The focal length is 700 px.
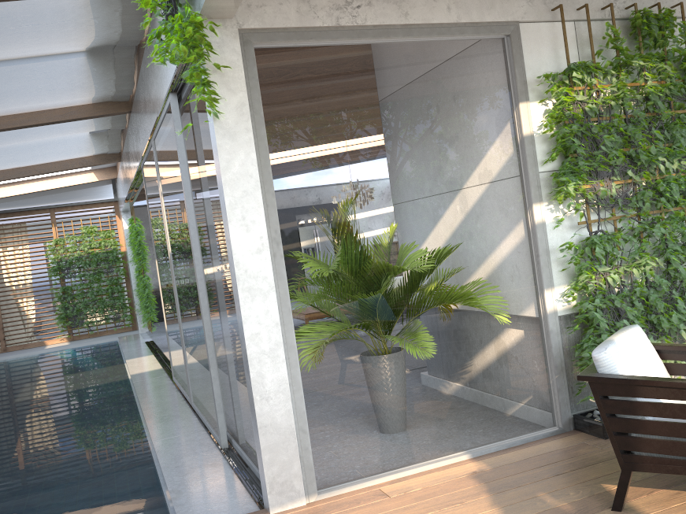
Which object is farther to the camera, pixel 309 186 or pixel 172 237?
pixel 172 237

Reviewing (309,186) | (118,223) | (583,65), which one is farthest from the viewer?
(118,223)

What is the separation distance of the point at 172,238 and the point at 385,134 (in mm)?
3088

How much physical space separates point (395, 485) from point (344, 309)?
104cm

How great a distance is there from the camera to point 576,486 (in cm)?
359

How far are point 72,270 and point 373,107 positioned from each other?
13.5 metres

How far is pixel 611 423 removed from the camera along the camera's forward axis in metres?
3.21

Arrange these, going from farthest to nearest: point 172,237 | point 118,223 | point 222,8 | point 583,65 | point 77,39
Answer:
1. point 118,223
2. point 172,237
3. point 77,39
4. point 583,65
5. point 222,8

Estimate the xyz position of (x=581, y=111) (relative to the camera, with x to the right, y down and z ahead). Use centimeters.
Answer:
(152, -93, 443)

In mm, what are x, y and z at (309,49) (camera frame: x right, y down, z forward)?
(-194, -1194, 4010)

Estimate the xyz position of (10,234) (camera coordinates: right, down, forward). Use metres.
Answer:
(-7.64, -0.53, 16.17)

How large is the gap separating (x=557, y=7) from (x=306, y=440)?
3.10 m

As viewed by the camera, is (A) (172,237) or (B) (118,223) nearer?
(A) (172,237)

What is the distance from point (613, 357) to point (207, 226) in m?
2.97

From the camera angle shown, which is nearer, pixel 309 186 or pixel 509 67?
pixel 309 186

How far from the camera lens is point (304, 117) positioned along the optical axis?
13.1ft

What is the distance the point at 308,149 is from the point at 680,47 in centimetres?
265

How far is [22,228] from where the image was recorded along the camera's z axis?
16.3m

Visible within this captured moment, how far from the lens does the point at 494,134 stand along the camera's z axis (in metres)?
4.40

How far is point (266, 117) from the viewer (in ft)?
12.9

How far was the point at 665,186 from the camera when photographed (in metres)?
4.49

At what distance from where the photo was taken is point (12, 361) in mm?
14084

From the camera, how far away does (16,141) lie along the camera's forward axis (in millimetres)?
9684
